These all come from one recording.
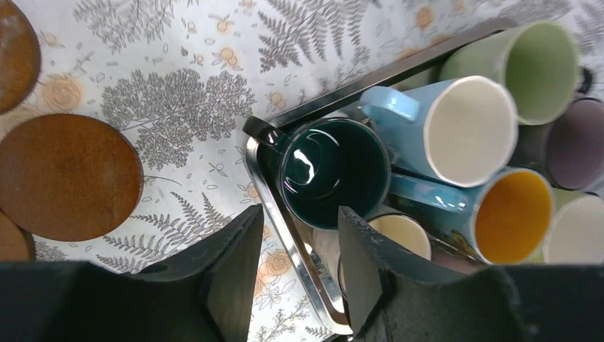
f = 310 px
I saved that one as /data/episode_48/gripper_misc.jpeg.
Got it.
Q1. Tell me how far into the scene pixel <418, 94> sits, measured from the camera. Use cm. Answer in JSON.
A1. {"value_cm": 23.9}

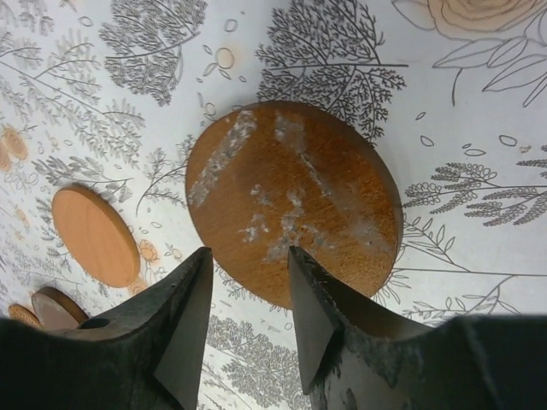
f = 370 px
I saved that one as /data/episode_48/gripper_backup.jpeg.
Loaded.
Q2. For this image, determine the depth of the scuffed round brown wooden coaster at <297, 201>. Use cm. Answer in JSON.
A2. {"value_cm": 16.4}

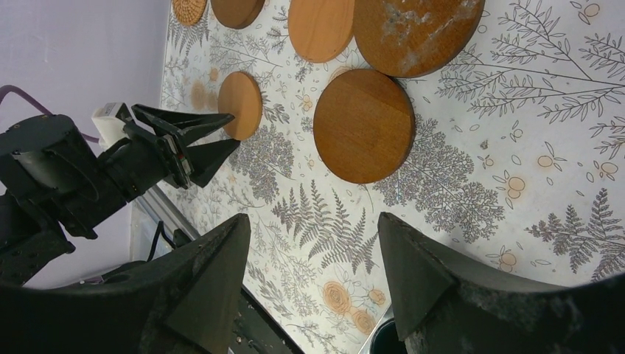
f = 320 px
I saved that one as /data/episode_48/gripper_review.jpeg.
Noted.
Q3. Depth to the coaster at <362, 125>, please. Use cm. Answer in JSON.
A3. {"value_cm": 30.2}

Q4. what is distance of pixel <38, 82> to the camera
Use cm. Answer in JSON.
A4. {"value_cm": 51.5}

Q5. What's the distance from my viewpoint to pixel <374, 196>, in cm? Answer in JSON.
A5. {"value_cm": 31.9}

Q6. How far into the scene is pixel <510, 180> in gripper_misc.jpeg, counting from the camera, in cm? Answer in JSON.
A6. {"value_cm": 25.1}

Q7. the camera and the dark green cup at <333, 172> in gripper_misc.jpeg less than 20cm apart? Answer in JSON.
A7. {"value": false}

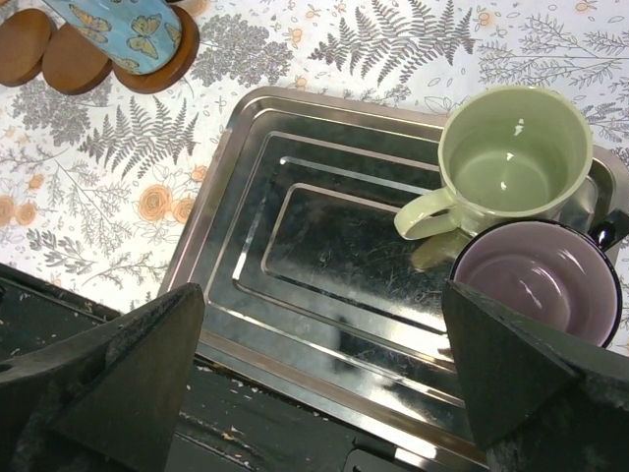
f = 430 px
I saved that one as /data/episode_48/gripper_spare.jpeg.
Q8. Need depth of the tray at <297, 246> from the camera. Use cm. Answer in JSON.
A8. {"value_cm": 38.0}

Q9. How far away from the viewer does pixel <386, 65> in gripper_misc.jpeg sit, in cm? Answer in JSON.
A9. {"value_cm": 32.2}

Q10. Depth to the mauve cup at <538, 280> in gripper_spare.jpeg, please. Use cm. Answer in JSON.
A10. {"value_cm": 30.6}

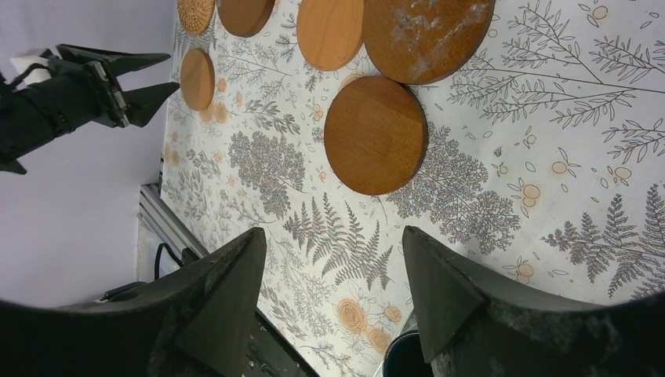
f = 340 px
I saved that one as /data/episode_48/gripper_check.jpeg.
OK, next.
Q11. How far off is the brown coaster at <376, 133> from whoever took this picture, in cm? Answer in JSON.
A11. {"value_cm": 30.9}

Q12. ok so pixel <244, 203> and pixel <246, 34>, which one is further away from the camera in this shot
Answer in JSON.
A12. {"value": "pixel <244, 203>"}

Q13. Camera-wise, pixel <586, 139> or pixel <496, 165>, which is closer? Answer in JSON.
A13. {"value": "pixel <586, 139>"}

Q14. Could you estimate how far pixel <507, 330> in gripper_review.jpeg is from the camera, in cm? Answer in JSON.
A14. {"value_cm": 5.3}

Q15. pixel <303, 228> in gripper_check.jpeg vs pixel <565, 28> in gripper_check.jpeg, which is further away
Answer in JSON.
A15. {"value": "pixel <303, 228> in gripper_check.jpeg"}

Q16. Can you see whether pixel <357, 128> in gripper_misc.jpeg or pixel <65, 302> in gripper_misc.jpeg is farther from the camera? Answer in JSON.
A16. {"value": "pixel <357, 128> in gripper_misc.jpeg"}

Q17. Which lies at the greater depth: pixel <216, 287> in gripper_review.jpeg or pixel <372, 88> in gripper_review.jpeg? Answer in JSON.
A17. {"value": "pixel <372, 88> in gripper_review.jpeg"}

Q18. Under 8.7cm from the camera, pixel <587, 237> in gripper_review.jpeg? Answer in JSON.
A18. {"value": false}

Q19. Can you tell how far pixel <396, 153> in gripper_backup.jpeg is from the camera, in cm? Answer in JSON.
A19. {"value_cm": 14.6}

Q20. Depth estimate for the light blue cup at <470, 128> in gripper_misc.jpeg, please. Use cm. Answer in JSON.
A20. {"value_cm": 24.1}

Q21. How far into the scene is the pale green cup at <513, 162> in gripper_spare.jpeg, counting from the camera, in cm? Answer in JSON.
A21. {"value_cm": 33.0}

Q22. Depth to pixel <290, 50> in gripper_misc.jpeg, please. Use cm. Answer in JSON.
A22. {"value_cm": 29.6}

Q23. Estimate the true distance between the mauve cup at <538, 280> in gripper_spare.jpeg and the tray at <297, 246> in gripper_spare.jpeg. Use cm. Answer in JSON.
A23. {"value_cm": 19.5}

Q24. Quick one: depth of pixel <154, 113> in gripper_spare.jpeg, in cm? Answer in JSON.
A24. {"value_cm": 47.2}

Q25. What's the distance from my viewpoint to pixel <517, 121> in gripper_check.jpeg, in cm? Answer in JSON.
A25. {"value_cm": 24.4}

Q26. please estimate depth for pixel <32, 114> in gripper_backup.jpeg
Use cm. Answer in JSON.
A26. {"value_cm": 25.1}

